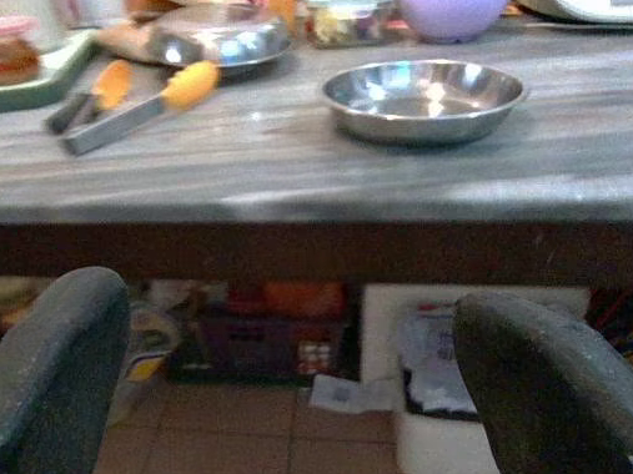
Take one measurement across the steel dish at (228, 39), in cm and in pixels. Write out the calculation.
True span ≈ 15.6 cm
Endpoints: (149, 39), (290, 39)
Apparent span = 290 - 149 = 141 px
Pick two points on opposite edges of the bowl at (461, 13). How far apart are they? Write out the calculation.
True span ≈ 11.3 cm
Endpoints: (402, 16), (502, 11)
Apparent span = √((502 - 402)² + (16 - 11)²) = 100 px
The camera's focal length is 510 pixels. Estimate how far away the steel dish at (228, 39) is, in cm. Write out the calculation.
Distance from the camera = focal length × true span / apparent span = 510 × 15.6 / 141 = 56.4 cm
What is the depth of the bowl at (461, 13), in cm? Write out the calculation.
Distance from the camera = focal length × true span / apparent span = 510 × 11.3 / 100 = 57.6 cm
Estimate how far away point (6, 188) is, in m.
0.371
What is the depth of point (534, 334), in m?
0.077
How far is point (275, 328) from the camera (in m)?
1.028
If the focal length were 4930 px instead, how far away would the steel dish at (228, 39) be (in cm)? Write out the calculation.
Distance from the camera = focal length × true span / apparent span = 4930 × 15.6 / 141 = 545.4 cm
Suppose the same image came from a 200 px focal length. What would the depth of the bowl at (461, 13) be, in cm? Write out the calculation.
Distance from the camera = focal length × true span / apparent span = 200 × 11.3 / 100 = 22.6 cm
